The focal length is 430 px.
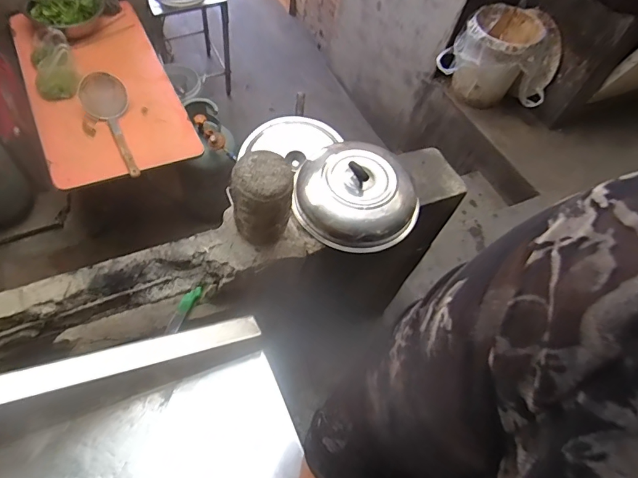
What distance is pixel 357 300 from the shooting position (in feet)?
4.90

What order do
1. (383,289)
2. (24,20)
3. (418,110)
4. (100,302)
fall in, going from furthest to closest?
(418,110) → (24,20) → (383,289) → (100,302)

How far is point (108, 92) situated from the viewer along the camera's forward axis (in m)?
1.76

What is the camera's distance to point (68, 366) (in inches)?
17.34

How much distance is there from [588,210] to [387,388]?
15.8cm

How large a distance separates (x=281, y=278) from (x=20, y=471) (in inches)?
39.88

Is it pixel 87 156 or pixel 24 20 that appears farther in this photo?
pixel 24 20

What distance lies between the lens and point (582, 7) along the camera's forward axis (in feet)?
5.62

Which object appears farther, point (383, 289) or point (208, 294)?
point (383, 289)

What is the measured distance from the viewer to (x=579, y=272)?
154 mm

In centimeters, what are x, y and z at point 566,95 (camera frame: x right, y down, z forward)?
(105.3, -61.5, 195.7)

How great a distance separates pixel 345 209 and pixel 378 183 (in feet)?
0.28

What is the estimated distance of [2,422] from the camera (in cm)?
49.4

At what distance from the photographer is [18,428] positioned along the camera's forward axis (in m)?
0.50

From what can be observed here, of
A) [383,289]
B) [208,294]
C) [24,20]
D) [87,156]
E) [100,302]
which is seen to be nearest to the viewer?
[100,302]

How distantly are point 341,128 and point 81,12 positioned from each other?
1.47 m

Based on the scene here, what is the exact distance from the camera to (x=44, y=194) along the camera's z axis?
6.694 ft

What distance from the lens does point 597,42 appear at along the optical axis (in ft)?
5.74

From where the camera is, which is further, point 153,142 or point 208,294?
point 153,142

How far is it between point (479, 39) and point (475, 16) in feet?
0.60

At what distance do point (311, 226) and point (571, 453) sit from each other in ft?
2.37

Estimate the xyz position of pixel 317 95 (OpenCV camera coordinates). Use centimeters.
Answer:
(-1.3, -83.3, 251.6)

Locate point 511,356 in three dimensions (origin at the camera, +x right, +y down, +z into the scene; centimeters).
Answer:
(7.1, 4.4, 16.7)
